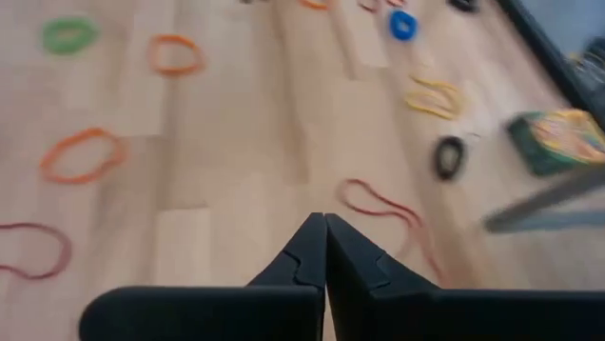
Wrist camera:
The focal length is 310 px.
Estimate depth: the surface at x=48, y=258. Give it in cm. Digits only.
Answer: 22.7
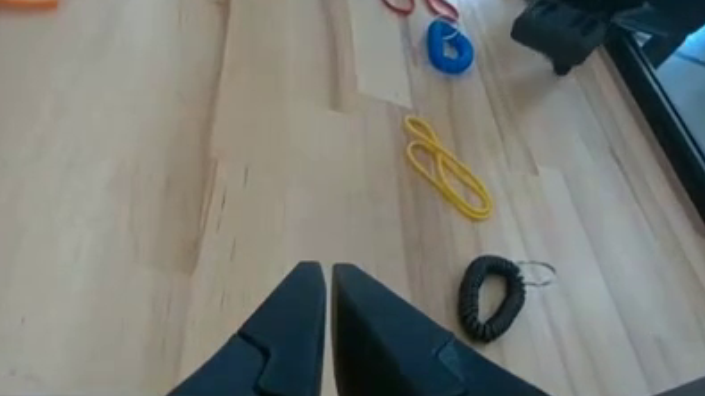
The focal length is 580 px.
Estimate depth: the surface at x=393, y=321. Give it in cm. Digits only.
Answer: 8.1
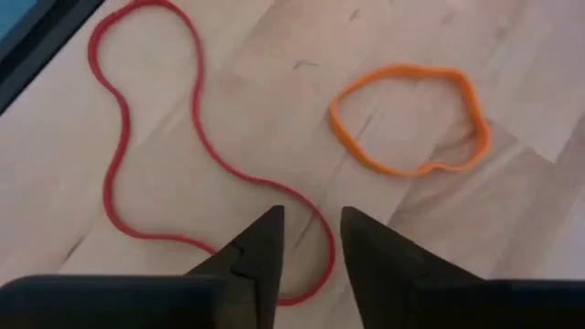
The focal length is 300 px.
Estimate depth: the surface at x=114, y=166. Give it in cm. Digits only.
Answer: 11.5
